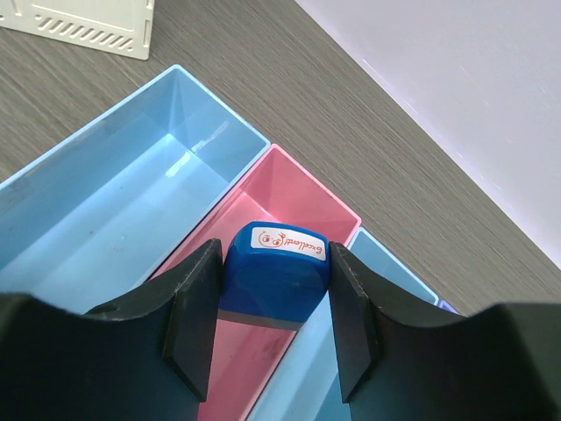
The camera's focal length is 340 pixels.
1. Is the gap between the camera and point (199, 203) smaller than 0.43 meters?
yes
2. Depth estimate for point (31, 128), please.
22.3 centimeters
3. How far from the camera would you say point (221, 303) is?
13.5 centimeters
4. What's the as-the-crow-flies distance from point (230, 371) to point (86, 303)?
9.5 centimeters
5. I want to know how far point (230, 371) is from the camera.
21.2 centimeters
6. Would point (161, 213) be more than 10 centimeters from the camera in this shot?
yes
